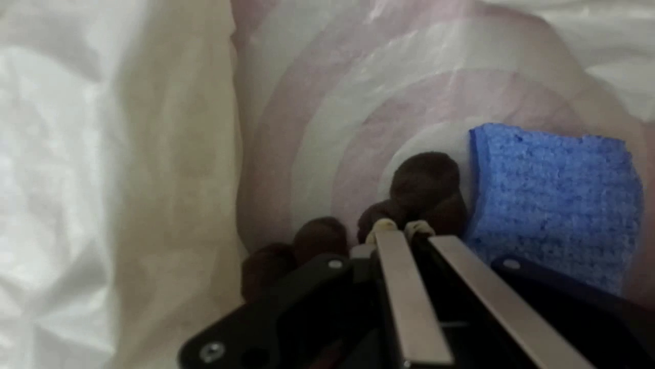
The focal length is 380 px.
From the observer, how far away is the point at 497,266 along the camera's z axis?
125mm

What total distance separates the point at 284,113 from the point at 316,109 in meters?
0.015

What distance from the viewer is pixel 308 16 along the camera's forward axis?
16.6 centimetres

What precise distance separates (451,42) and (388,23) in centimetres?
2.9

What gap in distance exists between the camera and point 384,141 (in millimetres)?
177

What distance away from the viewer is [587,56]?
6.31 inches

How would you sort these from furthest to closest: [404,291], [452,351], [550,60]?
1. [550,60]
2. [404,291]
3. [452,351]

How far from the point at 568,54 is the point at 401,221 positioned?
103 mm

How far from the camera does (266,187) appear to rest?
185mm

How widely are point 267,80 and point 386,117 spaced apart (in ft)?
0.189

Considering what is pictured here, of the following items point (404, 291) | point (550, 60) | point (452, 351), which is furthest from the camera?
point (550, 60)

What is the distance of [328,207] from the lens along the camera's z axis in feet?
0.603

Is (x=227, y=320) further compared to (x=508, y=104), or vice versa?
(x=508, y=104)

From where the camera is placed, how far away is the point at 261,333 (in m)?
0.086

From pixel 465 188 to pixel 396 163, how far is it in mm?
36

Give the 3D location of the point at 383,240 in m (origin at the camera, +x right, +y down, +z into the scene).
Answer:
(0.019, 0.020, 0.137)

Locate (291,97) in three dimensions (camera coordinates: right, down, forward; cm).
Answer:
(-1.8, -4.2, 17.5)

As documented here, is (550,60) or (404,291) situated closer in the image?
(404,291)

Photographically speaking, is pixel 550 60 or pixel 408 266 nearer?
pixel 408 266

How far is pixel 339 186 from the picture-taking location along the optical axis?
0.599 feet

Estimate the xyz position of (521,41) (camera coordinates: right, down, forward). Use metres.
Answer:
(0.084, -0.063, 0.165)

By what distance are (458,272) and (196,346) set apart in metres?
0.073

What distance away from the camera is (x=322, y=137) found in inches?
7.04
